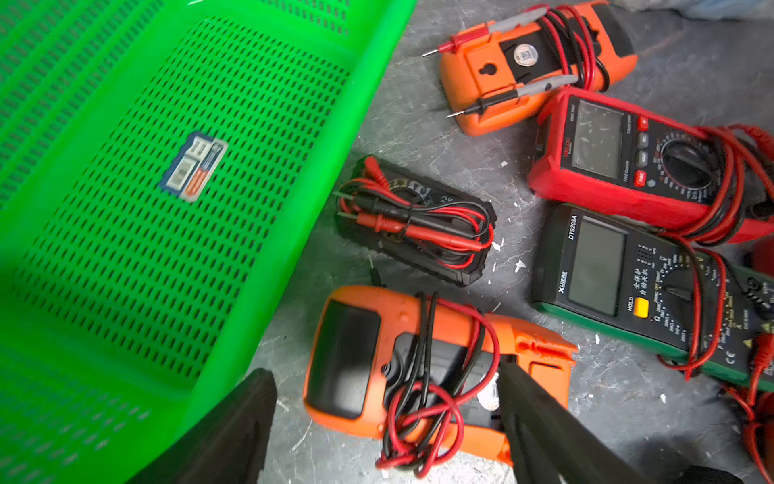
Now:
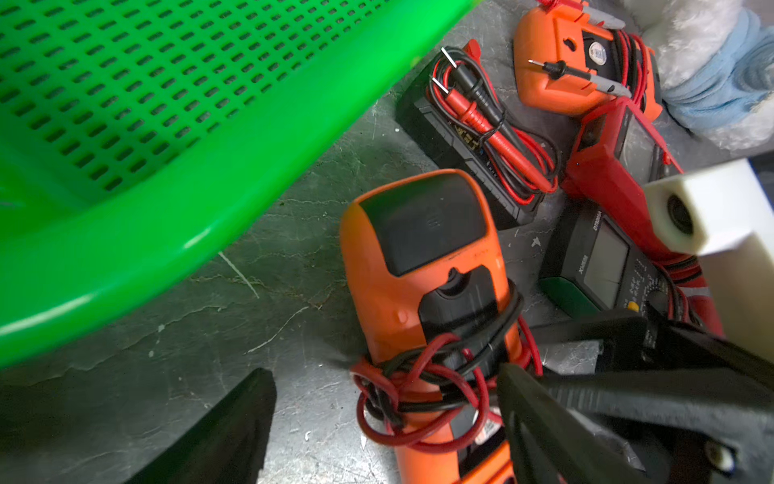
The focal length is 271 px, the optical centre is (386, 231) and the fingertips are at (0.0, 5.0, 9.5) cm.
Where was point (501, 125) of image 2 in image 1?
[411, 218]
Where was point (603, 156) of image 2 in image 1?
[550, 169]
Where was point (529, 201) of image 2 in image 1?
[469, 262]
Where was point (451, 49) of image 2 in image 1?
[345, 187]
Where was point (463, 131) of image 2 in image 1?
[386, 233]
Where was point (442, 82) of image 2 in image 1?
[348, 211]
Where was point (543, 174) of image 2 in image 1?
[469, 237]
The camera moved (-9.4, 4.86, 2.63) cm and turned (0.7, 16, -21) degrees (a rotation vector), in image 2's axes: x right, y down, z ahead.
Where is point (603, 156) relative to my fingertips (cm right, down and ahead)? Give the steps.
Same point in image 1: (550, 169)
Lens distortion: small
Without the rotation = (550, 169) rotated by (-0.7, -16, 21) degrees = (470, 222)
Parallax in x = 470 - 603 = -133 px
Pixels from centre = 470 - 386 = 84 px
Depth = (focal length * move right - pixels from centre * move ahead) / parallax = (271 * (-9.4) - 84 * 2.63) / (-133) = (-2547.4 - 220.92) / (-133) = -2768.32 / (-133) = 20.8 cm
Right of the camera ~ 16.7 cm
Down from the camera ~ -5.4 cm
Offset = (right, down, depth) - fingertips = (16.7, -5.4, 20.8) - (0.0, 5.0, 9.5) = (16.7, -10.4, 11.3) cm
Would closing now pinch that exact spot? no
